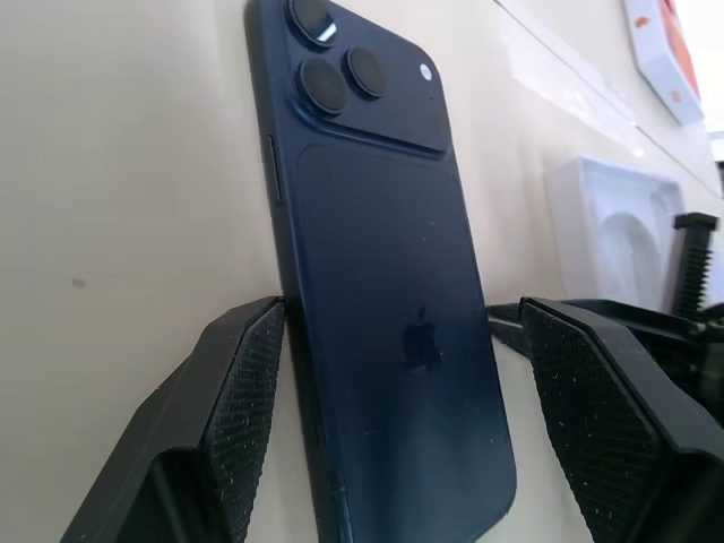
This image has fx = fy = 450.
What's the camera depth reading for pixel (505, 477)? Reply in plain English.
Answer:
From where the picture was taken, pixel (505, 477) is about 14.0 cm away.
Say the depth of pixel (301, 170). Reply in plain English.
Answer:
Pixel (301, 170) sits 11.0 cm from the camera.
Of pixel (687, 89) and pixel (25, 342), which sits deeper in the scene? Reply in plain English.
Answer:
Between pixel (687, 89) and pixel (25, 342), the one lying at greater depth is pixel (687, 89).
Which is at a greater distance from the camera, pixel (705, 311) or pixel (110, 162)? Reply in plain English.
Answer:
Ranking pixel (705, 311) and pixel (110, 162) by depth, the farther comes out as pixel (705, 311).
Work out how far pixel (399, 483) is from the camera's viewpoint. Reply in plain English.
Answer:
The image puts pixel (399, 483) at a depth of 11.0 cm.
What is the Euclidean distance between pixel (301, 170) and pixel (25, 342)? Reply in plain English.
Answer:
The distance separating pixel (301, 170) and pixel (25, 342) is roughly 6.7 cm.
